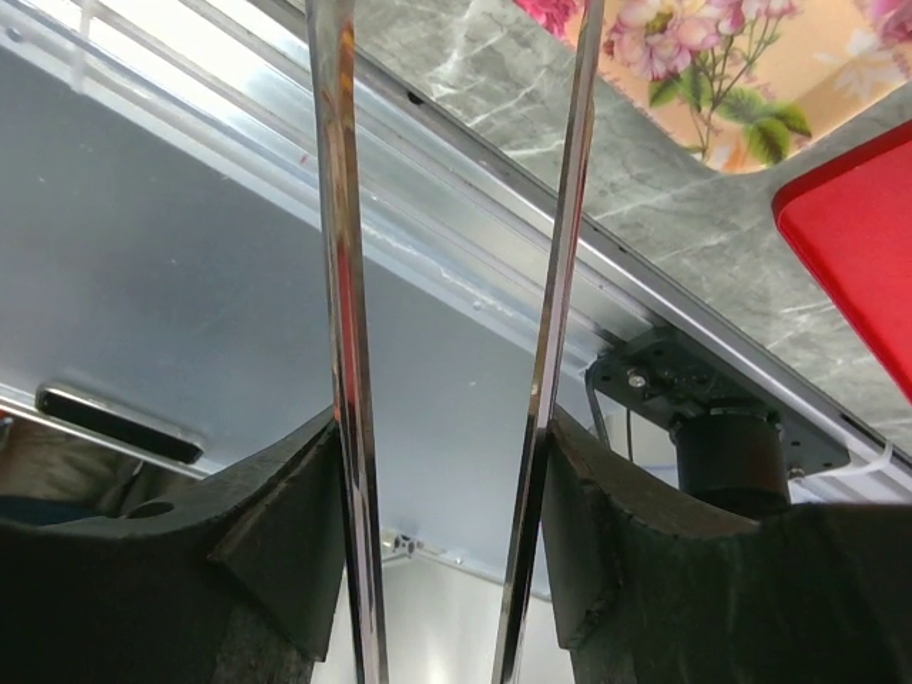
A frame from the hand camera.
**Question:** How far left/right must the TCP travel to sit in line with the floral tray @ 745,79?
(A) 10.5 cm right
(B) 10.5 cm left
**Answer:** A

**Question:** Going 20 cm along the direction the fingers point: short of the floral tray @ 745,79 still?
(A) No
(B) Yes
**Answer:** A

